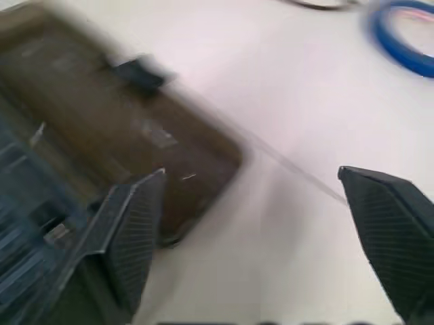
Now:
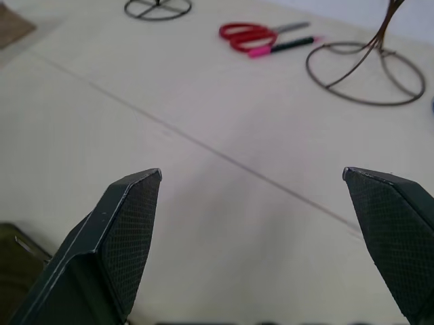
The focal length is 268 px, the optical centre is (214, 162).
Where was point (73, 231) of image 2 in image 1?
on the gripper
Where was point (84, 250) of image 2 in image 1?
on the gripper
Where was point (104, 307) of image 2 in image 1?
on the gripper
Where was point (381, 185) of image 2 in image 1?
on the gripper
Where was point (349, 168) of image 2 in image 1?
on the gripper
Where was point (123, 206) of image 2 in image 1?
on the gripper
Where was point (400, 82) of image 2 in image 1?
out of view
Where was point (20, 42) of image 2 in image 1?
out of view
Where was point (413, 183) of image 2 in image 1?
on the gripper
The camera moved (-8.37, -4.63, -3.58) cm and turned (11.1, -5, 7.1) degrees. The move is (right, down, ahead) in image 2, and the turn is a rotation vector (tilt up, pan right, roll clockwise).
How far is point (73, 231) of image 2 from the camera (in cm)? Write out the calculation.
Same point in image 1: it moves with the camera, so can't triangulate
Estimated depth: about 6.2 cm
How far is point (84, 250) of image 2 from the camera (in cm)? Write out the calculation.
Same point in image 1: it moves with the camera, so can't triangulate
Estimated depth: about 5.6 cm
